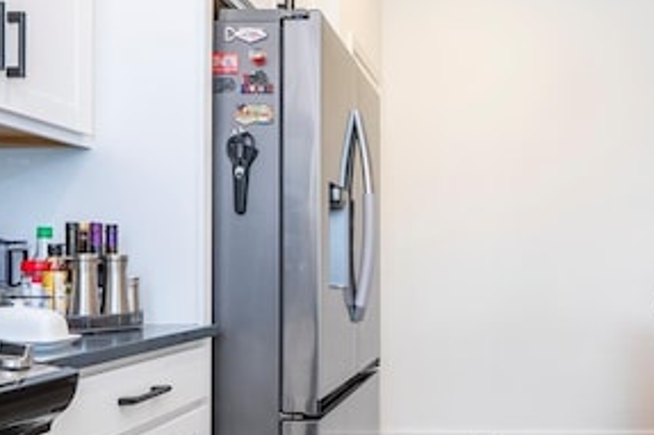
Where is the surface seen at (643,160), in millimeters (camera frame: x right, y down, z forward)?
(1759, -327, 3630)

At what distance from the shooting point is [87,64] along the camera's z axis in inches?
76.6

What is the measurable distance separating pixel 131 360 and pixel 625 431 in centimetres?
296

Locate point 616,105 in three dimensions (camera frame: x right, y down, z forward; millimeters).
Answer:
(1610, -631, 3679)

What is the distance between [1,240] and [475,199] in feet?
8.12

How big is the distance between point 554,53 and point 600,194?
0.83 m

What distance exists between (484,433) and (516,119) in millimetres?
1757

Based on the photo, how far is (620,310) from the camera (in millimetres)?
3586

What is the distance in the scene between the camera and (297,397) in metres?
1.87

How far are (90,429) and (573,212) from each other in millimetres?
2966

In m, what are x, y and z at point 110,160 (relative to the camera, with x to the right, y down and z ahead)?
(-0.53, -0.14, 1.97)

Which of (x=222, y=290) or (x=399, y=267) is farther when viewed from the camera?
(x=399, y=267)

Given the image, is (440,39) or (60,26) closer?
(60,26)

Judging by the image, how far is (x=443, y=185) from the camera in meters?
3.86

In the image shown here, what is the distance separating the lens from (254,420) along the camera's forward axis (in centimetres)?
188

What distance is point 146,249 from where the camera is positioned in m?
1.91

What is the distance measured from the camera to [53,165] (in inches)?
79.4

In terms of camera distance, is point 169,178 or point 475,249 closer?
point 169,178

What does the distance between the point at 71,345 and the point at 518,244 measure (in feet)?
9.05

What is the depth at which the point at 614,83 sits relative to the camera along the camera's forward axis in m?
3.69

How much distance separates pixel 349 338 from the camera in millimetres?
2173
